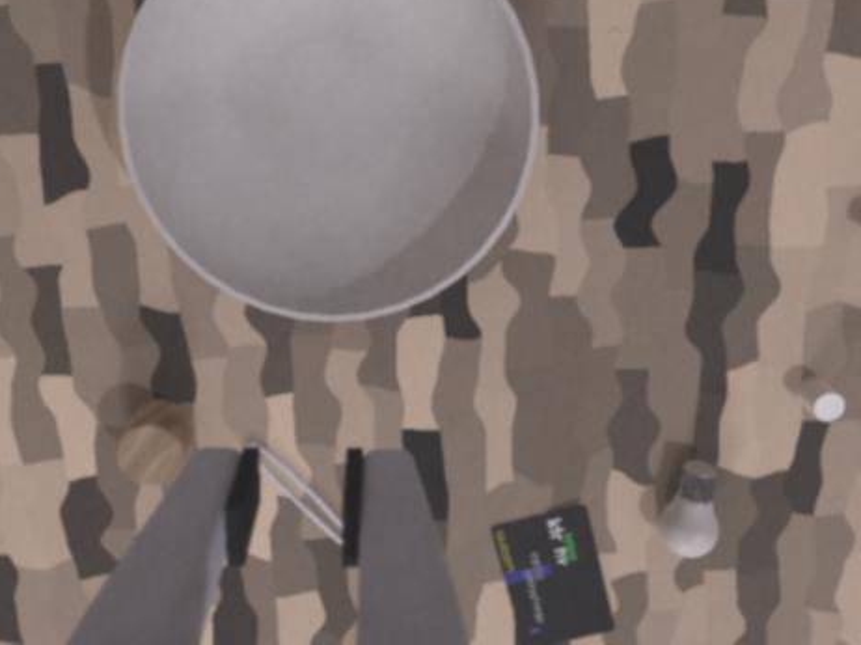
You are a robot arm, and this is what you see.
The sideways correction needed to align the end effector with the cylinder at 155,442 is 10.0 cm left.
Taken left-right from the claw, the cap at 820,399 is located 23.0 cm right.
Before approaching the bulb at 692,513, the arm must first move 17.2 cm right and 18.2 cm down.
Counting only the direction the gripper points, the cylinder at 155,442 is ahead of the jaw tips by 28.7 cm.
